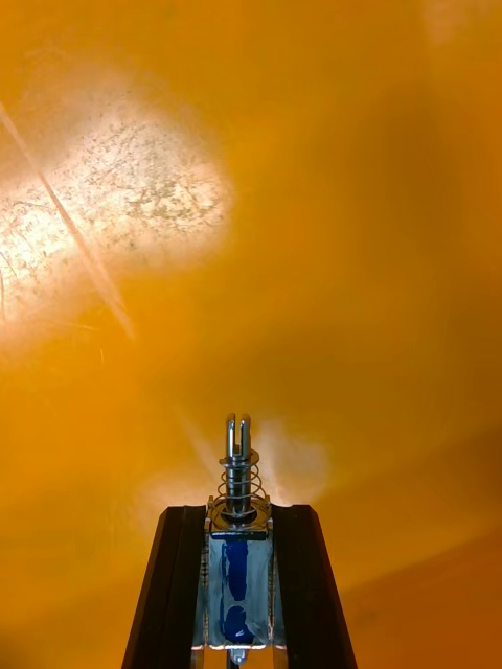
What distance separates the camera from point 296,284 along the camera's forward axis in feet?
0.46

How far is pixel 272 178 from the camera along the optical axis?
0.428 ft

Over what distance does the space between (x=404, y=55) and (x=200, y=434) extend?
5.61 inches

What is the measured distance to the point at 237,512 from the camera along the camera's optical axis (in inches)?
3.67

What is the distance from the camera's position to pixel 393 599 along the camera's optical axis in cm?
17.7

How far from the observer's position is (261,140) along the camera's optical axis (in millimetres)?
127

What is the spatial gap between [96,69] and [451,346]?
149mm

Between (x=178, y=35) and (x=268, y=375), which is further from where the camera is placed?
(x=268, y=375)

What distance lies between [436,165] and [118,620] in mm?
227

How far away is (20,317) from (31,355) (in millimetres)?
14

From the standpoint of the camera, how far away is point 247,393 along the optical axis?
0.15 m

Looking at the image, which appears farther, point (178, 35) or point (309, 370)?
point (309, 370)

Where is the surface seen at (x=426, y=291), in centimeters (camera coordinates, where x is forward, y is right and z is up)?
(14.4, 6.5, 1.2)

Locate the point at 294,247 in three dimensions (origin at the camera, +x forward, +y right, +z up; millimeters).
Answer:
(137, 18, 26)

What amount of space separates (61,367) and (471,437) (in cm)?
16.0

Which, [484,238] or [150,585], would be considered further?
[484,238]

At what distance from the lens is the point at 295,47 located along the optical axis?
0.12m

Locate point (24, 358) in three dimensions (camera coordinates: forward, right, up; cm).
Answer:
(14.4, -7.7, -1.2)

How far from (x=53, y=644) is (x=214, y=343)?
0.17m

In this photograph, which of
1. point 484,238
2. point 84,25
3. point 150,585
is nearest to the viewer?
point 150,585

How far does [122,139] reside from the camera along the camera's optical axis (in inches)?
4.92

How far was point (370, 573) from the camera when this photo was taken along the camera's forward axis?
0.18 metres

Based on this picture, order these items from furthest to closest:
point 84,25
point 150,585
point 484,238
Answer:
point 484,238 > point 84,25 > point 150,585
